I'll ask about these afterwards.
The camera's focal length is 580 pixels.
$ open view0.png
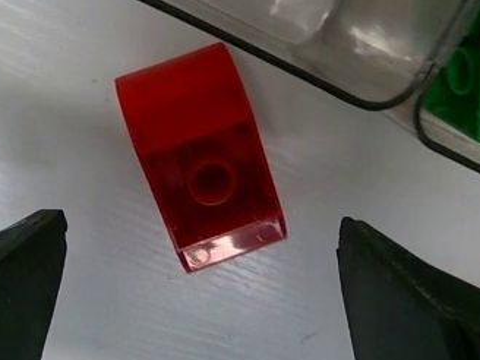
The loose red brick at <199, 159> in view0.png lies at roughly 15.1 cm from the camera.
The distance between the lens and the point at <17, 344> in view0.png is 11.7 cm.
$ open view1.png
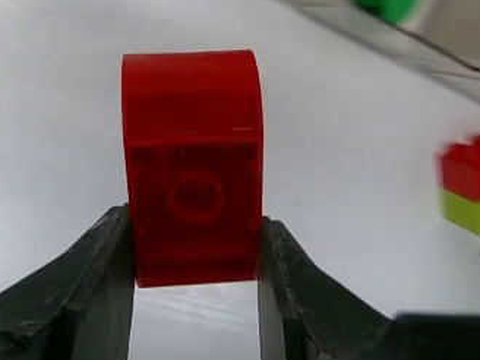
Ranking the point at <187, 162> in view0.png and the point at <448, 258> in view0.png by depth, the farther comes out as the point at <448, 258> in view0.png.
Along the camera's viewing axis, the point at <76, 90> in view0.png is 15.8 cm out.
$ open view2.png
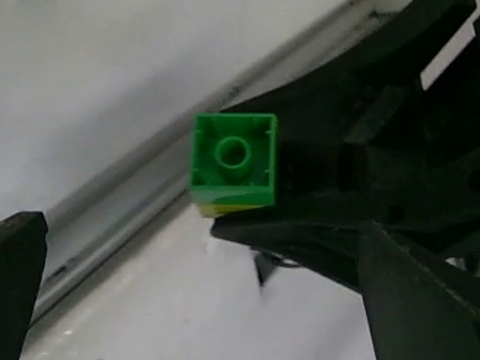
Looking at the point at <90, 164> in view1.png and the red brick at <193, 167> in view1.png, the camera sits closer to the red brick at <193, 167> in view1.png.
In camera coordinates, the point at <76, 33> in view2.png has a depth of 37.8 cm.
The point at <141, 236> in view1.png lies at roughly 12.9 cm from the camera.
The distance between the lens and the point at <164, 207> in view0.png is 15.4 cm.
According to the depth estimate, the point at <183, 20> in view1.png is 24.8 cm from the camera.
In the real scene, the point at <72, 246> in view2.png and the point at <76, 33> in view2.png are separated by 14.7 cm, point to point.
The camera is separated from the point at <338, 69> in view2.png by 24.6 cm.
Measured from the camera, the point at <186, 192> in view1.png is 12.7 cm away.
